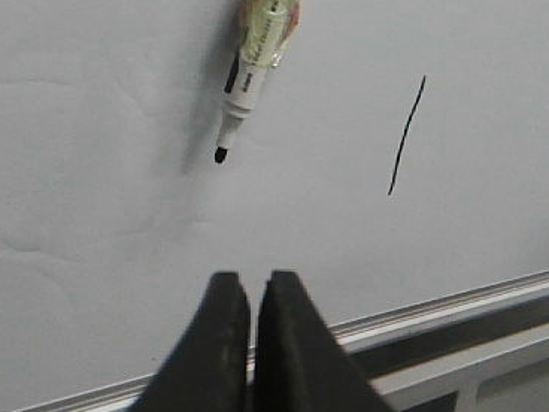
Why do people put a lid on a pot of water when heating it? A lid traps heat, so the water boils sooner.
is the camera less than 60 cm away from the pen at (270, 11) Yes.
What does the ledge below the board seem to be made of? It seems to be made of metal.
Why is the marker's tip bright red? The marker's tip isn't red; it's black.
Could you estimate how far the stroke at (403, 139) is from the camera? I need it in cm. The stroke at (403, 139) sits about 38.6 cm away.
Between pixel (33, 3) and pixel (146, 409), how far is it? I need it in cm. I'd say 21.1 cm.
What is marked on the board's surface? There is a single thin, dark, slanted line on it.
